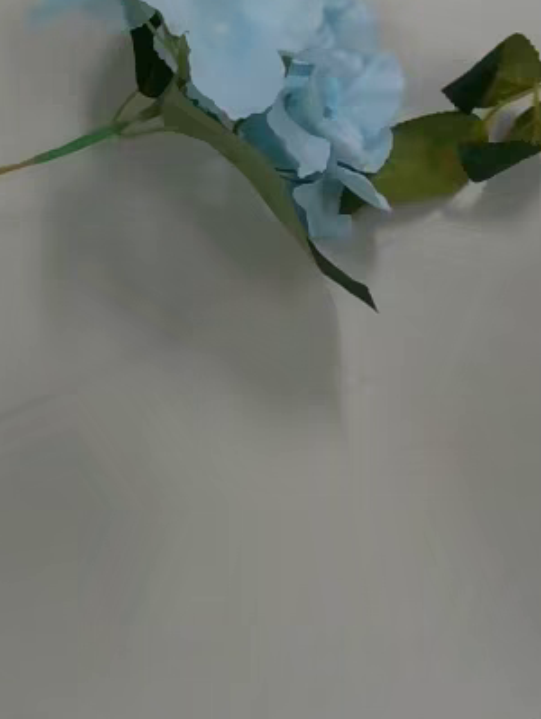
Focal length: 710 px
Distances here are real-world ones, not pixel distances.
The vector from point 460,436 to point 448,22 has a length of 19.9 centimetres.
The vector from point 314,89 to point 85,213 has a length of 11.6 centimetres.
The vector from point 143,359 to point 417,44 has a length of 19.3 centimetres.
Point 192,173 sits 32.3 centimetres from the camera.
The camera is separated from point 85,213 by 32.2 centimetres.
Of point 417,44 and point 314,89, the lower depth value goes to point 314,89.
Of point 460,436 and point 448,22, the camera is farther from point 448,22.
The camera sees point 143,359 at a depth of 29.3 centimetres.
